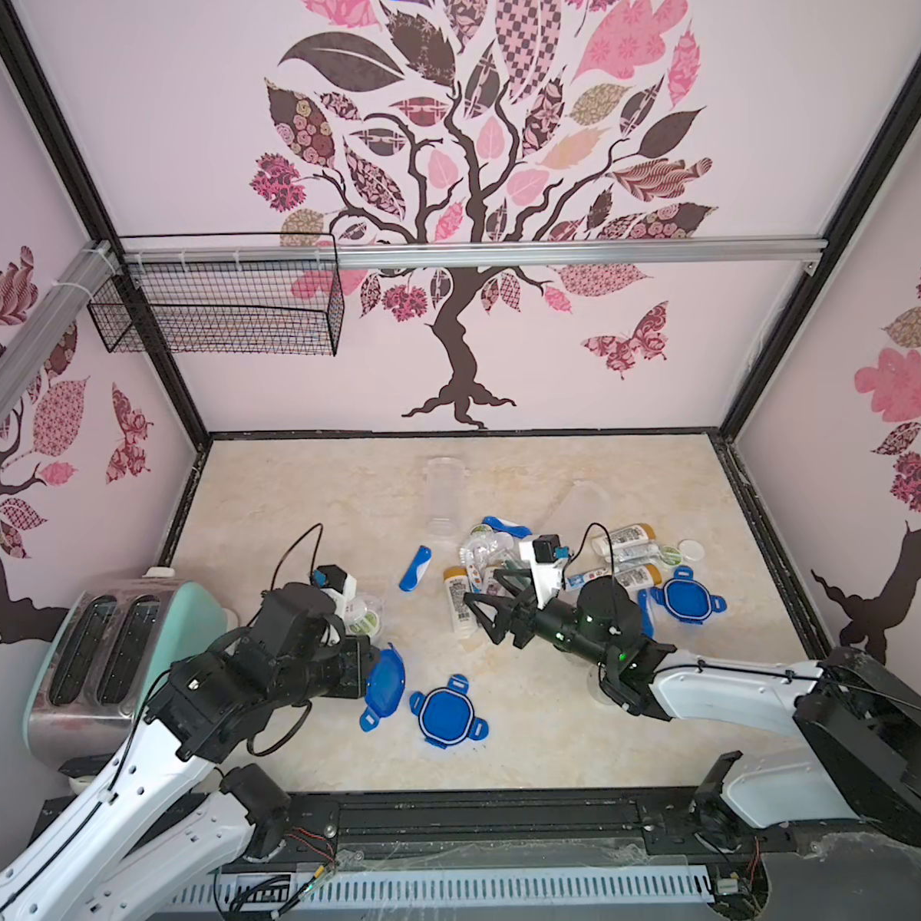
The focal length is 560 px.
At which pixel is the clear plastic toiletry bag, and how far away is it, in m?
(483, 548), 1.020 m
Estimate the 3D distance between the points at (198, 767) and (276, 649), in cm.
11.0
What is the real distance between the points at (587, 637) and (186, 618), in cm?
53.5
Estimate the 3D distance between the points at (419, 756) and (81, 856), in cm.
48.4
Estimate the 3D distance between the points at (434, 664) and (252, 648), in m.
0.451
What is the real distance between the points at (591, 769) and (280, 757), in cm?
45.6
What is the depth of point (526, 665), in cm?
90.8
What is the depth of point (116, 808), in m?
0.431
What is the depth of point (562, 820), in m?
0.785
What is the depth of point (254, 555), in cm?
105.7
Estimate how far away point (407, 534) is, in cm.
107.8
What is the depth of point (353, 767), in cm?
81.0
